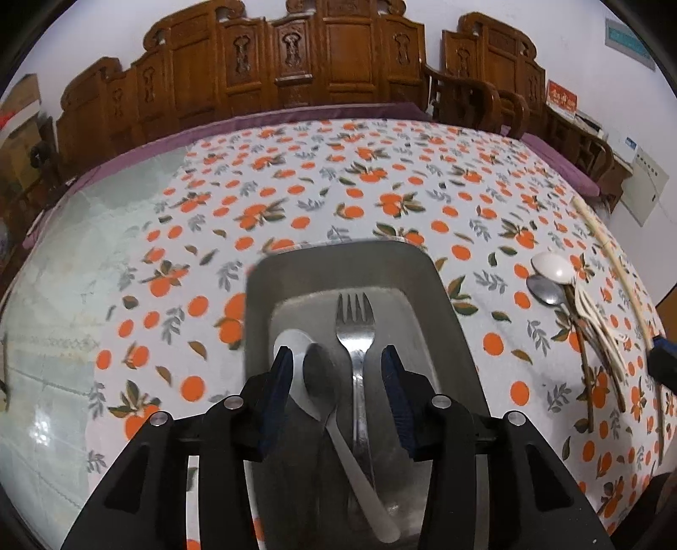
how far the spot at pixel 473,431 from the spot at pixel 315,133
a: 0.168 m
b: 0.291 m
c: 0.507 m
Answer: c
Report the depth value at the spot at pixel 260,201.
a: 0.134 m
b: 0.297 m
c: 0.200 m
d: 0.442 m
Answer: b
At what distance from the camera does the spot at pixel 480,254 appear?
a: 0.114 m
b: 0.244 m
Answer: b
Tell me the distance from the viewpoint to the spot at pixel 473,431.
a: 0.169 m
b: 0.120 m
c: 0.060 m
d: 0.085 m
Answer: c
